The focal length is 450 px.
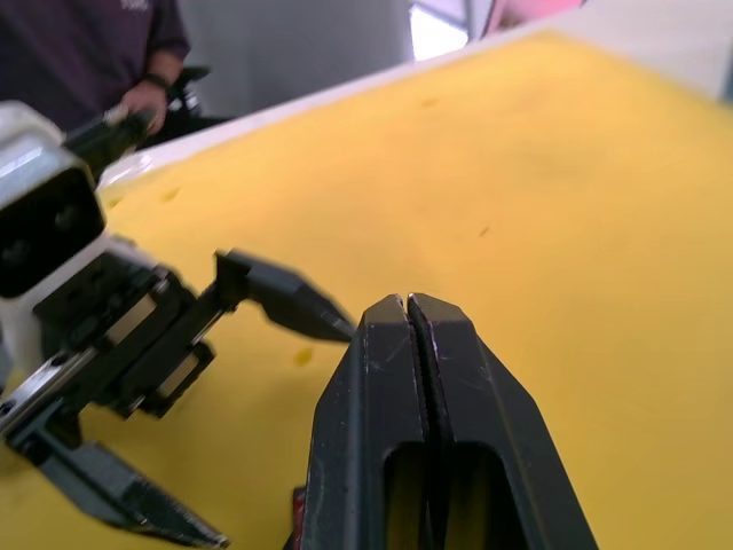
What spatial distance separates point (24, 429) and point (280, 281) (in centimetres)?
9.6

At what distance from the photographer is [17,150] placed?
0.125 meters

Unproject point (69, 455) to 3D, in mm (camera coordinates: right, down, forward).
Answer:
(-89, 56, 131)

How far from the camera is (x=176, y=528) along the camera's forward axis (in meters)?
0.123

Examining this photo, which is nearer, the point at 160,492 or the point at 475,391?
the point at 475,391

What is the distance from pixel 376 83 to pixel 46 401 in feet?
1.407

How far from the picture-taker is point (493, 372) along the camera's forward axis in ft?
0.226

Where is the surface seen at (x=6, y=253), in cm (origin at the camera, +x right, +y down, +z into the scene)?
(-10.6, -0.4, 13.0)

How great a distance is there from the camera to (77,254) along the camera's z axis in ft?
0.491

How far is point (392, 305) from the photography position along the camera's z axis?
8.7 cm

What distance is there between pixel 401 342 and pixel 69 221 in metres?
0.122

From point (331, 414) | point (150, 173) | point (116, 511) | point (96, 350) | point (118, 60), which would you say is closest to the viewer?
point (331, 414)

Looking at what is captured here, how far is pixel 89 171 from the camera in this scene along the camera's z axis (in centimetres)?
13.7

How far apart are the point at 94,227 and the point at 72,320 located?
37 mm

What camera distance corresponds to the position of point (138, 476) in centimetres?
13.1

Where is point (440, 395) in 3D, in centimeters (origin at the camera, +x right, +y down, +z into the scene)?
(1.0, 1.8, 6.4)

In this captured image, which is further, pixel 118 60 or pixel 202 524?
pixel 118 60

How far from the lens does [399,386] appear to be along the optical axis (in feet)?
0.211

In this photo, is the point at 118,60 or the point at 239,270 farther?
the point at 118,60

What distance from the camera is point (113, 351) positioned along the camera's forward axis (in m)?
0.166

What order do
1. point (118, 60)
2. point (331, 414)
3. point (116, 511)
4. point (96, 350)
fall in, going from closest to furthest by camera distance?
point (331, 414) < point (116, 511) < point (96, 350) < point (118, 60)

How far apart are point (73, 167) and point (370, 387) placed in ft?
0.390

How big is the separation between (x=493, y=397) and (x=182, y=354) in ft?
0.552
